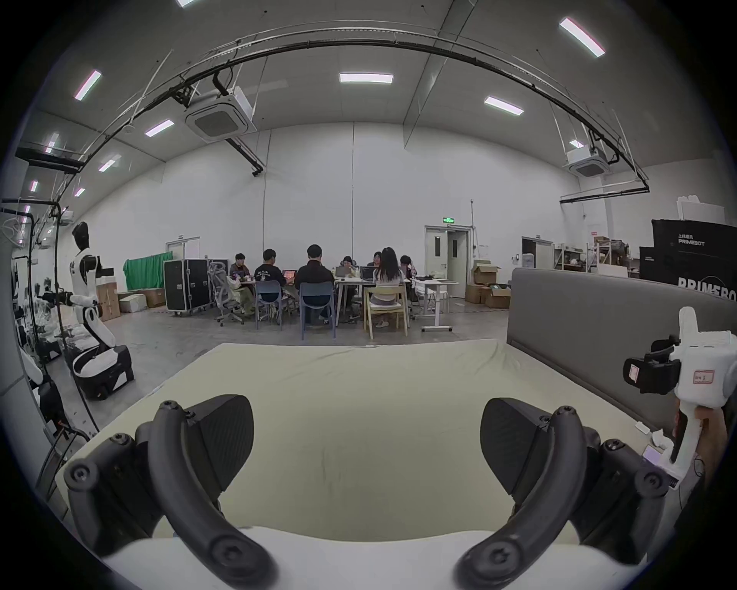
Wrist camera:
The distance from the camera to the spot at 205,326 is 3.33 m.
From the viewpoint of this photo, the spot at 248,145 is 5.12 m away.
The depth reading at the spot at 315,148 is 5.34 m.
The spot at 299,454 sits 0.49 m from the camera.
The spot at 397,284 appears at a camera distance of 2.87 m.
